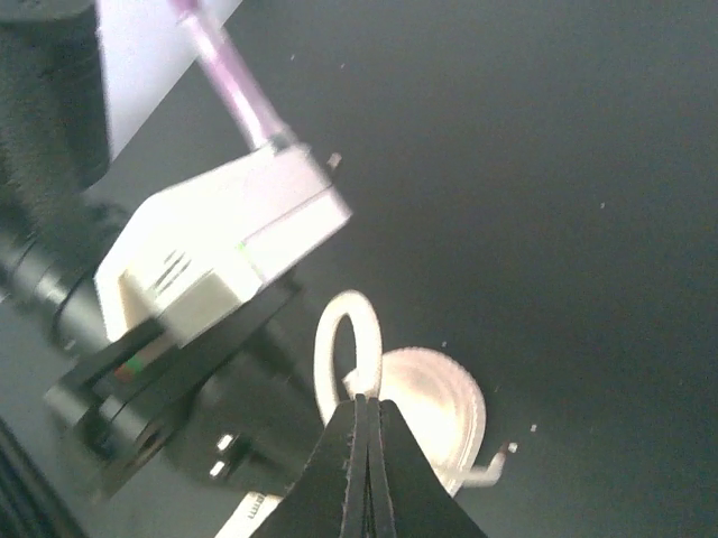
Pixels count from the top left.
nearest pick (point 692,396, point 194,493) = point 692,396
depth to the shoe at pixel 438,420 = 252 mm
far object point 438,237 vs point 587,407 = point 438,237
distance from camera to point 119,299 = 122 mm
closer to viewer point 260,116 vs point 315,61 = point 260,116
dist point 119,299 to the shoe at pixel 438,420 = 189 mm
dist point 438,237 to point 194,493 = 275 mm
